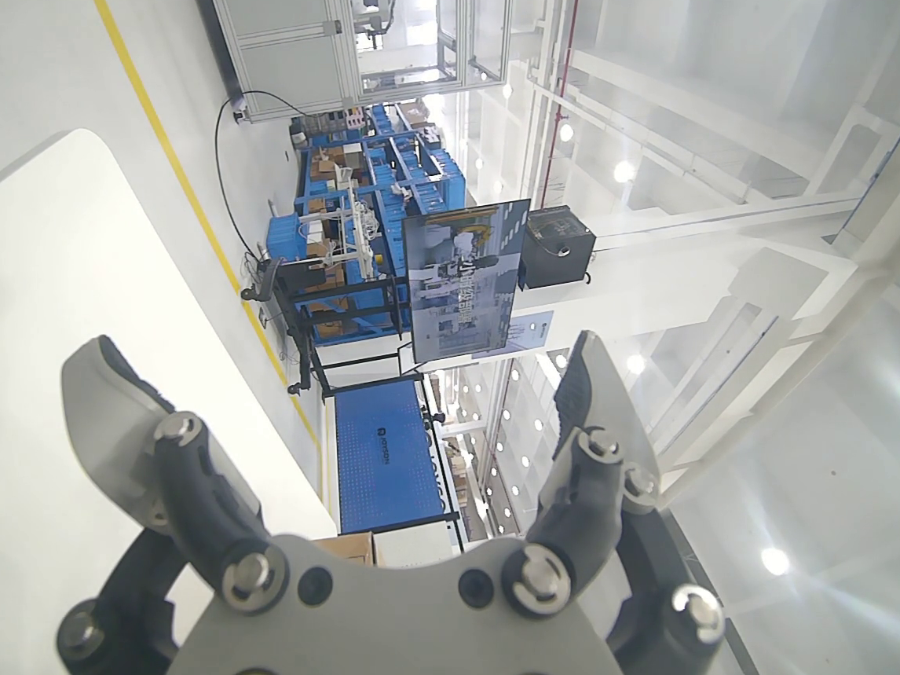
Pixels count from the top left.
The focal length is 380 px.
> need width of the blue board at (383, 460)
about 909 millimeters
